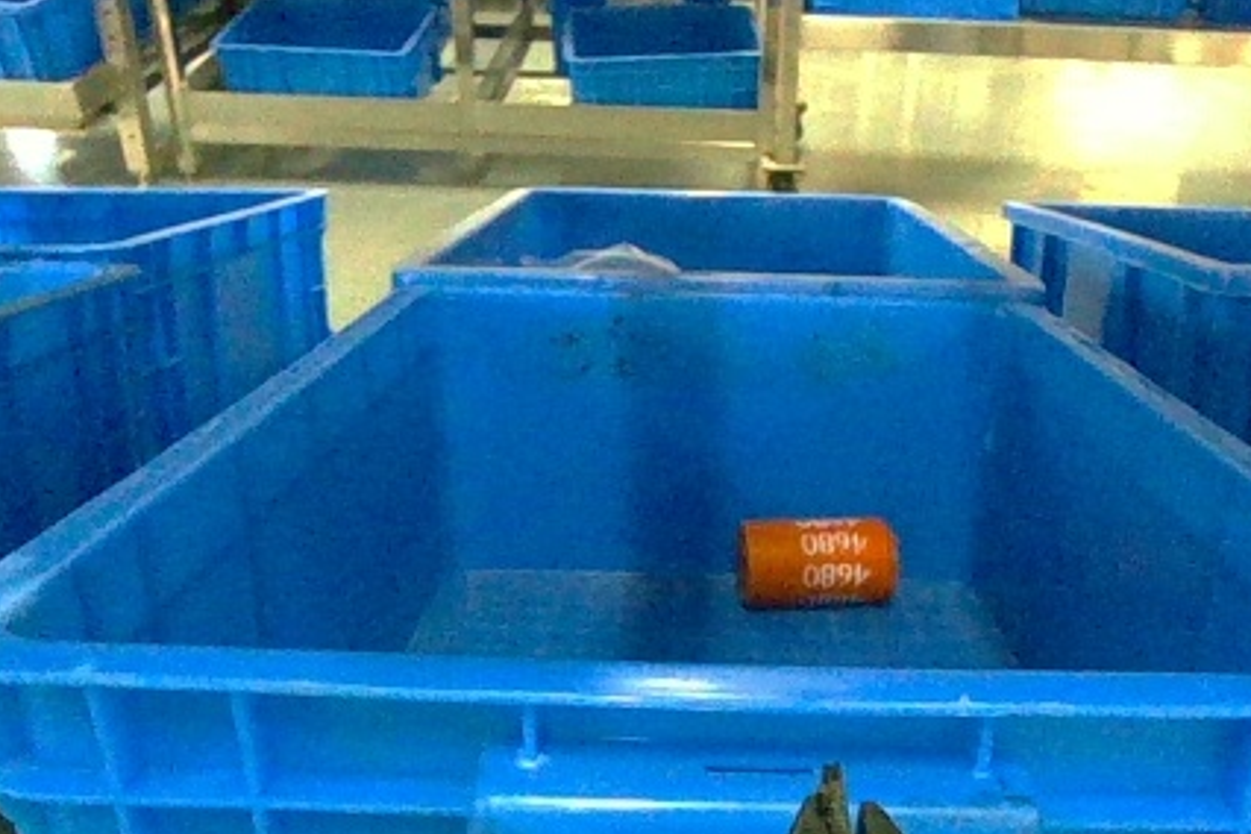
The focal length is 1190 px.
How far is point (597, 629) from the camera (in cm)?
59.0
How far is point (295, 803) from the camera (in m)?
0.22
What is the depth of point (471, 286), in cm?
59.8
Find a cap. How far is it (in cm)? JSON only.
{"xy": [817, 556], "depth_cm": 60.0}
